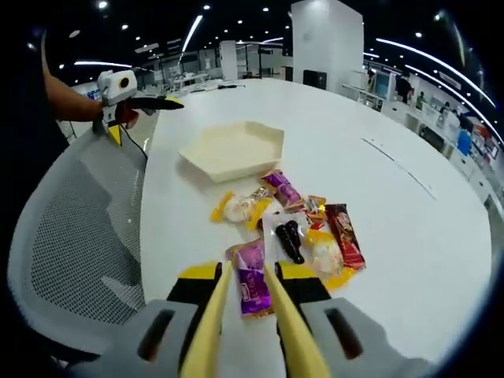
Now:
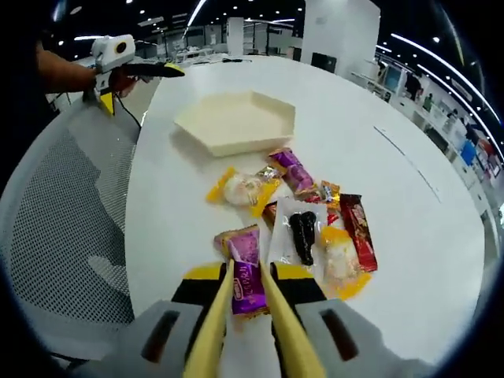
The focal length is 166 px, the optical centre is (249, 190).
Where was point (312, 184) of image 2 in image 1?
[299, 199]
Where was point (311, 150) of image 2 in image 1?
[300, 169]
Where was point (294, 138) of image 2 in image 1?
[282, 160]
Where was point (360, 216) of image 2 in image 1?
[345, 222]
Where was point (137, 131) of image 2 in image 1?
[144, 160]
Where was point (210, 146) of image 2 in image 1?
[211, 173]
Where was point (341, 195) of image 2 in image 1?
[326, 206]
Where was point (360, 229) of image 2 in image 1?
[345, 233]
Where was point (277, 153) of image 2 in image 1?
[268, 176]
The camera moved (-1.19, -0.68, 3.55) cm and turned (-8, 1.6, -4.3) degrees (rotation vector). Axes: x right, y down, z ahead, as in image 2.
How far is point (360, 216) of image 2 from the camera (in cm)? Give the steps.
Match in image 1: (345, 222)
Lens distortion: too large to triangulate
Depth by eye ≈ 15.8 cm
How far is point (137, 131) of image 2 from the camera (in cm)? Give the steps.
Match in image 1: (144, 160)
Lens distortion: too large to triangulate
Depth by eye ≈ 31.3 cm
